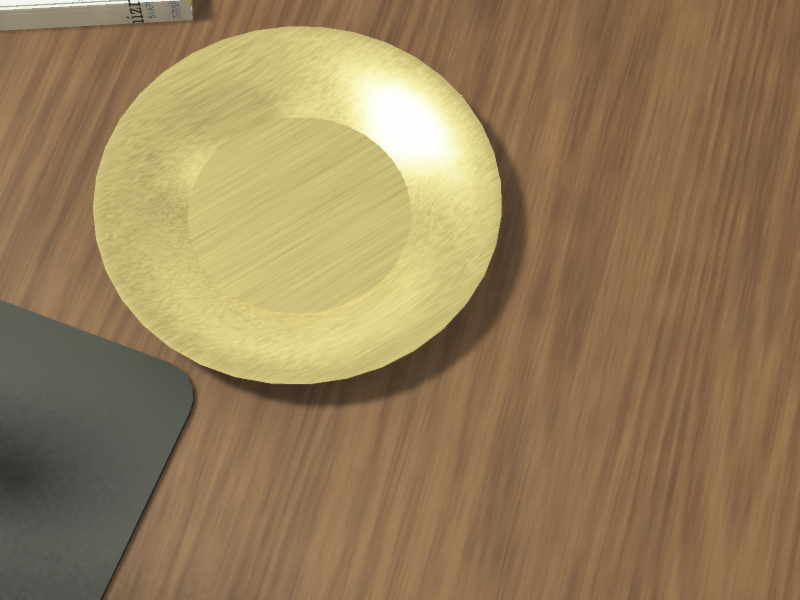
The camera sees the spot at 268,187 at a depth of 57.3cm.
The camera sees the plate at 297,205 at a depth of 57.0cm.
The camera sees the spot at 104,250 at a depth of 54.7cm.
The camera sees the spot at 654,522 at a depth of 52.6cm.
